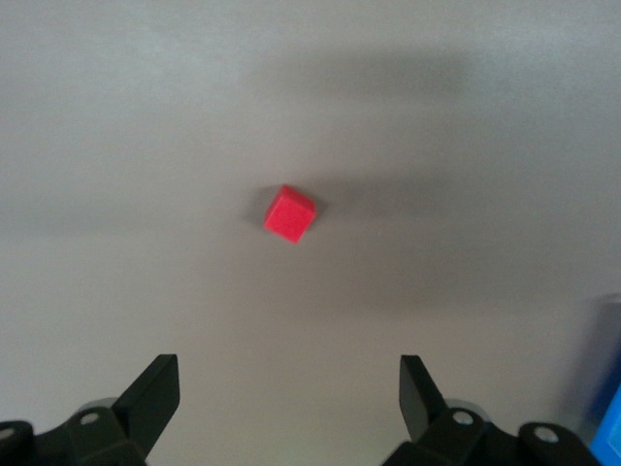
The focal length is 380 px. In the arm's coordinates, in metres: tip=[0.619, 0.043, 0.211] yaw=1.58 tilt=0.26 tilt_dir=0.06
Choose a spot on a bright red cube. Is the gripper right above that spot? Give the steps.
Bright red cube: at (289, 216)
Where the gripper would land: (298, 234)
Gap right in the picture ≈ -0.007 m
Gap up in the picture ≈ 0.018 m
Picture right, in the arm's axes = (cos(yaw), sin(yaw)) = (cos(1.58), sin(1.58)) = (-0.009, 1.000)
Picture up, in the arm's axes = (-sin(yaw), cos(yaw)) = (-1.000, -0.009)
Move = gap right · picture right + gap up · picture up = -0.007 · (-0.009, 1.000) + 0.018 · (-1.000, -0.009) = (-0.018, -0.007) m
New position = tip + move = (0.619, 0.043) + (-0.018, -0.007) = (0.601, 0.036) m
Length of the move = √((-0.018)² + (-0.007)²) = 0.019 m
Lined up (within 0.02 m)? 0.019 < 0.02, so yes
